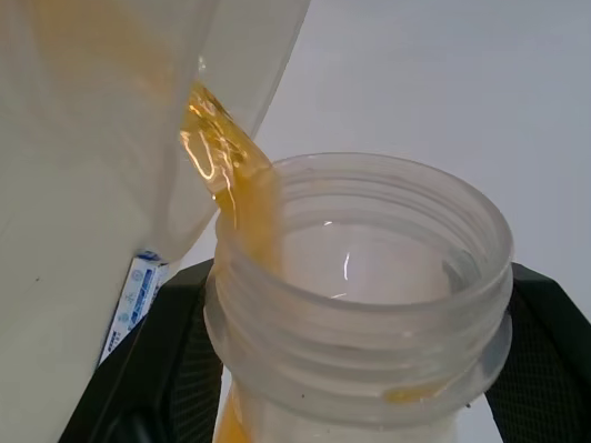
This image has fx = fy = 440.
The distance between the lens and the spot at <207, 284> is 7.8 centimeters.
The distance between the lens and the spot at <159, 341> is 6.6 centimeters.
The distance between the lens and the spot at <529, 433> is 7.1 centimeters.
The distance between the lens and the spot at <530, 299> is 7.3 centimeters.
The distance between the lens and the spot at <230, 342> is 7.3 centimeters.
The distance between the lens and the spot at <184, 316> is 7.0 centimeters.
